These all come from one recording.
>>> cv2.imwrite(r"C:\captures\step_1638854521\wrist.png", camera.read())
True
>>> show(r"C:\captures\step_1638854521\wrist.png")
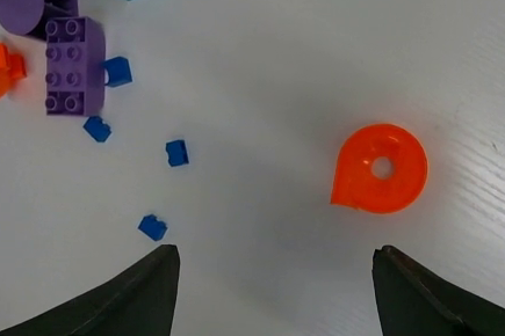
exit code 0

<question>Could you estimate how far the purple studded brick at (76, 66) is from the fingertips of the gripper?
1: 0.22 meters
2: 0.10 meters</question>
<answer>1</answer>
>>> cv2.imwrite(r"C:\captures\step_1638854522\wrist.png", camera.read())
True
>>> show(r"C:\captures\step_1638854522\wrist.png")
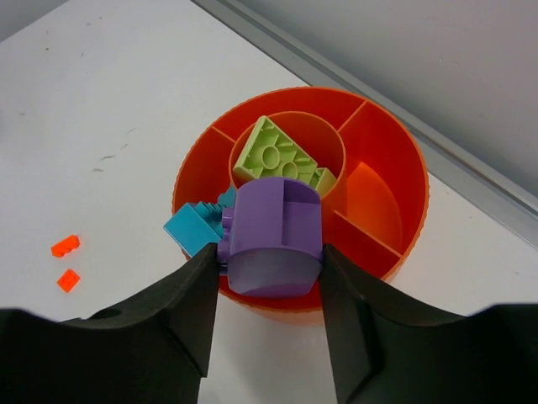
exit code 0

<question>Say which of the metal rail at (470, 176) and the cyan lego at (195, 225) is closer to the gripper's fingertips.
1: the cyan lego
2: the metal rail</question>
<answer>1</answer>
